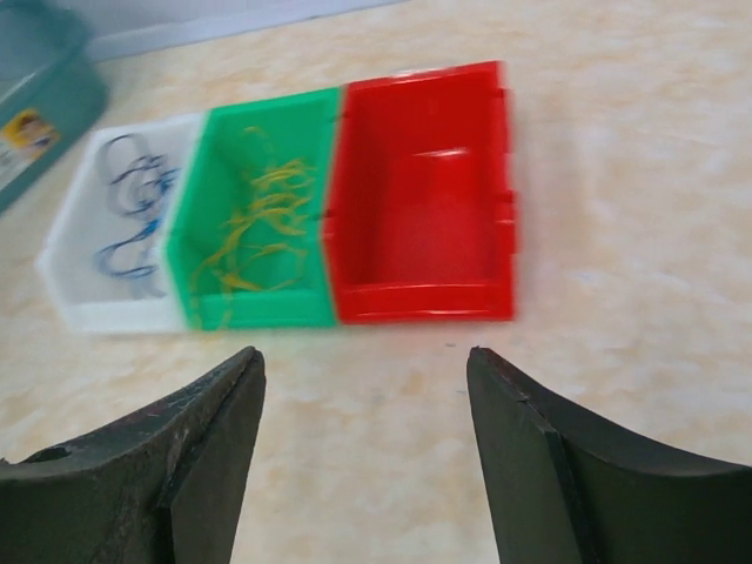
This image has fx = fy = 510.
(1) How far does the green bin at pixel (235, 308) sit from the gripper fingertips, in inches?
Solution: 9.5 inches.
